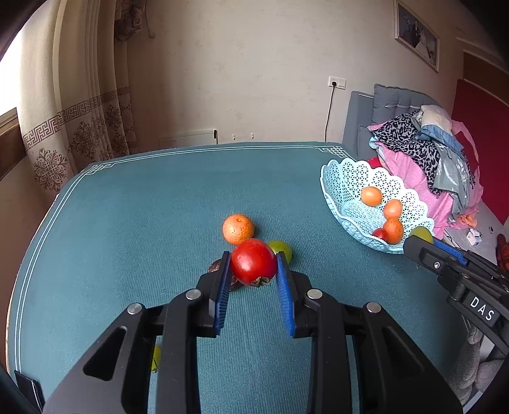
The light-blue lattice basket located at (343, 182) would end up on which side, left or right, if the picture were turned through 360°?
Right
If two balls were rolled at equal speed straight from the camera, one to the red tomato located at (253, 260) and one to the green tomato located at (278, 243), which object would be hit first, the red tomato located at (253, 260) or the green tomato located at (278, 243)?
The red tomato
